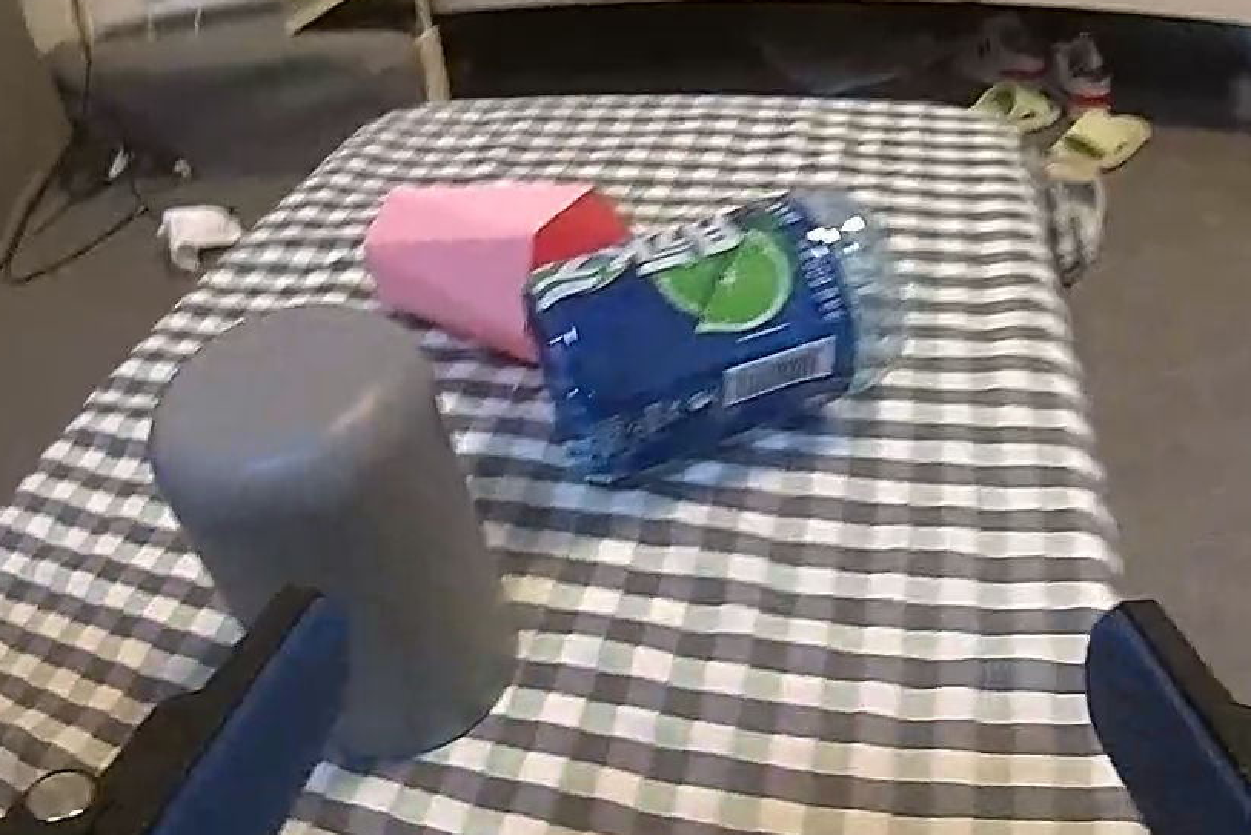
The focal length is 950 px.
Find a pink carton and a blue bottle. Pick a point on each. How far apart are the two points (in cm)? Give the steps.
Pink carton: pixel (454, 254), depth: about 33.3 cm
Blue bottle: pixel (692, 337), depth: about 27.4 cm
Offset in the image plane: about 9.3 cm
Depth offset = 33.3 - 27.4 = 5.9 cm
Straight-line distance = sqrt(offset in the image plane^2 + depth offset^2) = sqrt(9.3^2 + 5.9^2) = 11.0 cm
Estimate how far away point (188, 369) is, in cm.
19.3
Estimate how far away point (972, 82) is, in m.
1.83
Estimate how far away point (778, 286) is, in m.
0.28
